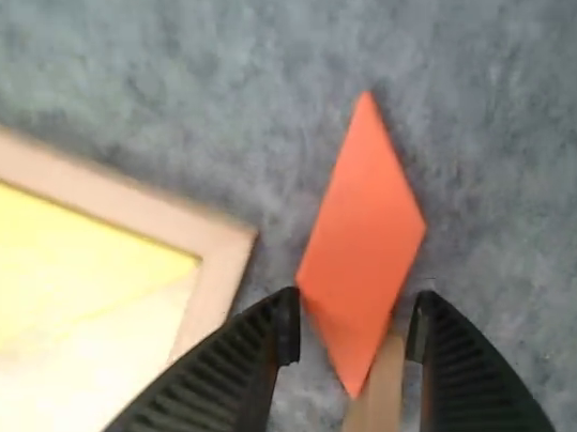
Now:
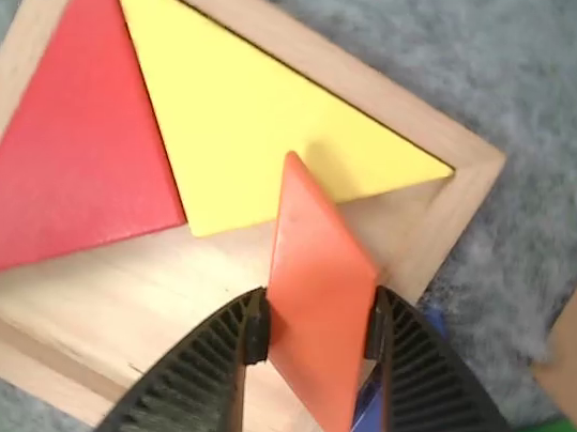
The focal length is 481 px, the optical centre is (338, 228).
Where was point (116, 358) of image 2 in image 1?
out of view
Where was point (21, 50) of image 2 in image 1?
out of view
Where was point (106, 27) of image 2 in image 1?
out of view
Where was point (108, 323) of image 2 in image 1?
out of view
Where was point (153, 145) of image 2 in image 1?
out of view
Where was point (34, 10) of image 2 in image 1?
out of view
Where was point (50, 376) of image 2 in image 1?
out of view
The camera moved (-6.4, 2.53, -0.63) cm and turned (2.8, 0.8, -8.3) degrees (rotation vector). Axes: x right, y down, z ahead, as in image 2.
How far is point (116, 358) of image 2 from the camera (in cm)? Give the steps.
Match in image 1: out of view, so can't triangulate
Estimated depth ≈ 14.0 cm
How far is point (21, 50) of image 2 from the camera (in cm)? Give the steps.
Match in image 1: out of view, so can't triangulate
Estimated depth ≈ 12.2 cm
